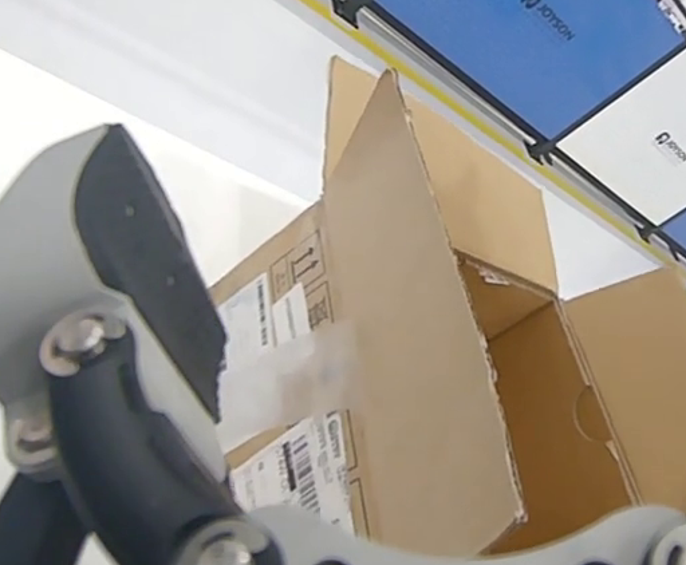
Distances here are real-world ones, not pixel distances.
Let me check the distance from pixel (623, 193) to pixel (586, 181).
That's roughly 33.4 cm.
Let me check the distance from pixel (239, 127) to pixel (390, 123).
That's roughly 154.6 cm.
Let me check the distance from pixel (512, 355) to pixel (377, 133).
That's roughly 36.8 cm.
Please compare pixel (512, 355) and pixel (623, 193) and say which is nearer to the camera.
It looks like pixel (512, 355) is nearer.
How far back from the lens is pixel (314, 457)?
38.7 cm.
Seen from the camera, which is farther off, pixel (586, 181) or pixel (390, 123)?
Pixel (586, 181) sits farther back.
Guess how far pixel (377, 133) is from the lens.
That's 35.8 cm.
